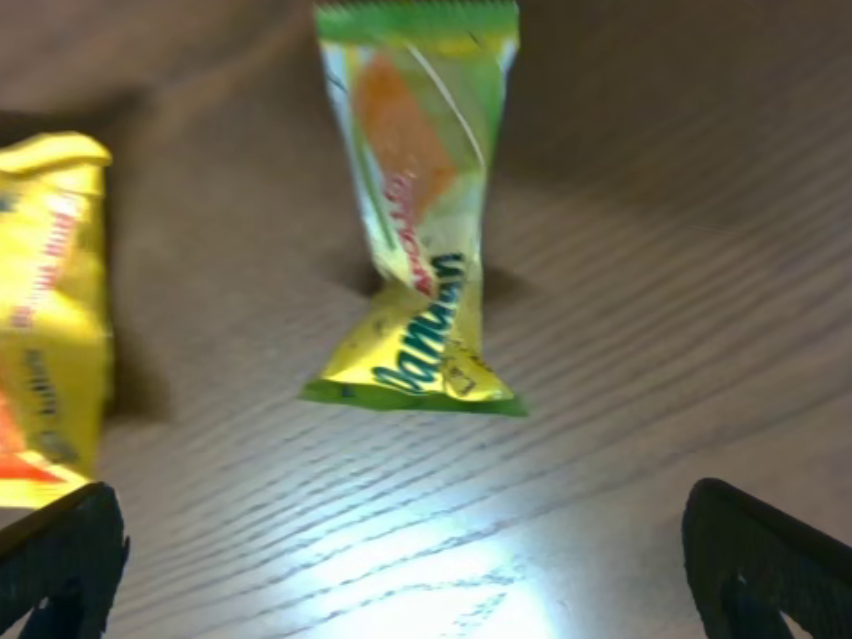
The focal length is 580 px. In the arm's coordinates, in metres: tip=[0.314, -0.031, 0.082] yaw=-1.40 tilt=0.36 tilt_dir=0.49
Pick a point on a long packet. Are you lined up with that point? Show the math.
Long packet: pixel (417, 54)
Going straight down, the gripper lands at: (429, 396)
Offset right in the image ≈ -0.002 m
Offset up in the image ≈ 0.099 m
Image right, in the arm's axes = (cos(yaw), sin(yaw)) = (cos(-1.40), sin(-1.40)) = (0.170, -0.985)
Image up, in the arm's axes = (-sin(yaw), cos(yaw)) = (0.985, 0.170)
Move = offset right × image right + offset up × image up = -0.002 × (0.170, -0.985) + 0.099 × (0.985, 0.170) = (0.097, 0.019) m
Goal = tip + move = (0.314, -0.031) + (0.097, 0.019) = (0.411, -0.012) m
Length of the move = √(0.097² + 0.019²) = 0.099 m
Lined up (within 0.02 m)? 0.099 ≥ 0.02, so no
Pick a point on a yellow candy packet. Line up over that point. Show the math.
Yellow candy packet: pixel (31, 353)
Going straight down, the gripper lands at: (429, 396)
Offset right in the image ≈ -0.116 m
Offset up in the image ≈ 0.016 m
Image right, in the arm's axes = (cos(yaw), sin(yaw)) = (cos(-1.40), sin(-1.40)) = (0.170, -0.985)
Image up, in the arm's axes = (-sin(yaw), cos(yaw)) = (0.985, 0.170)
Move = offset right × image right + offset up × image up = -0.116 × (0.170, -0.985) + 0.016 × (0.985, 0.170) = (-0.004, 0.117) m
Goal = tip + move = (0.314, -0.031) + (-0.004, 0.117) = (0.310, 0.086) m
Length of the move = √((-0.004)² + 0.117²) = 0.117 m
Lined up before the move (within 0.02 m)? 0.117 ≥ 0.02, so no
